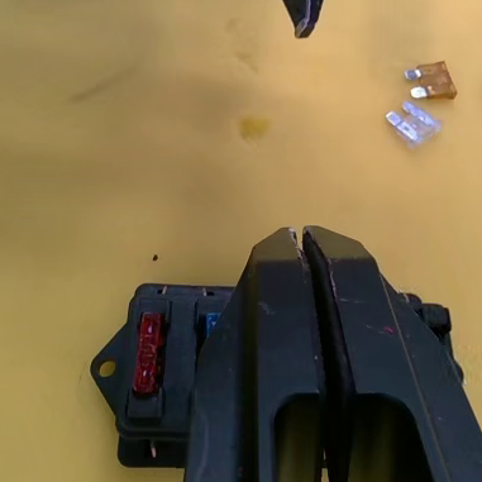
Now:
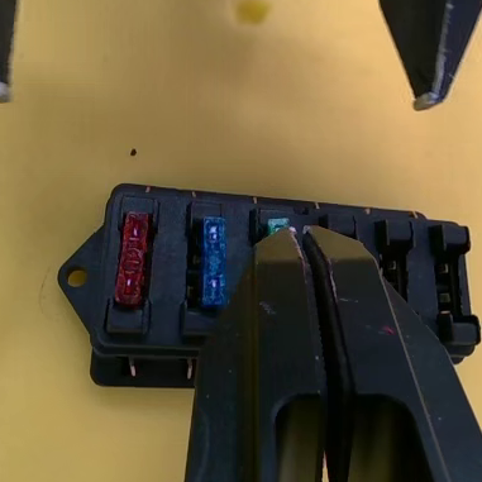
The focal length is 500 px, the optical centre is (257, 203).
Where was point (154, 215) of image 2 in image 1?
[167, 313]
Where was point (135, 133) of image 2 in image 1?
[156, 240]
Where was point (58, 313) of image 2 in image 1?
[92, 401]
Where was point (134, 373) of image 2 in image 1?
[155, 455]
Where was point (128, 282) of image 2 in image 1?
[144, 373]
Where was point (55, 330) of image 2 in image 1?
[88, 417]
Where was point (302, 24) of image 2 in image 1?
[298, 133]
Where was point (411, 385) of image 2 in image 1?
on the gripper
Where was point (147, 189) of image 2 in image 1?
[164, 287]
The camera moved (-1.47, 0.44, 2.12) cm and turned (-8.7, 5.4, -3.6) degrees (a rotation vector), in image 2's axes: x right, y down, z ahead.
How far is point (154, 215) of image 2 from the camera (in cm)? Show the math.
In image 1: (167, 313)
Lens distortion: small
Corrected for the turn = (167, 313) rotated by (8.7, -5.4, 3.6) degrees = (115, 230)
Parallax in x = 115 - 154 = -39 px
Pixels from centre = 115 - 257 = -142 px
Depth = (focal length * move right - pixels from centre * move ahead) / parallax = (500 * (-1.47) - (-142) * 2.12) / (-39) = (-735 - (-301.04)) / (-39) = -433.96 / (-39) = 11.1 cm
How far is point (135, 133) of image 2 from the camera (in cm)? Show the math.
In image 1: (156, 240)
Lens distortion: small
Corrected for the turn = (156, 240) rotated by (8.7, -5.4, 3.6) degrees = (106, 156)
Parallax in x = 106 - 135 = -29 px
Pixels from centre = 106 - 257 = -151 px
Depth = (focal length * move right - pixels from centre * move ahead) / parallax = (500 * (-1.47) - (-151) * 2.12) / (-29) = (-735 - (-320.12)) / (-29) = -414.88 / (-29) = 14.3 cm
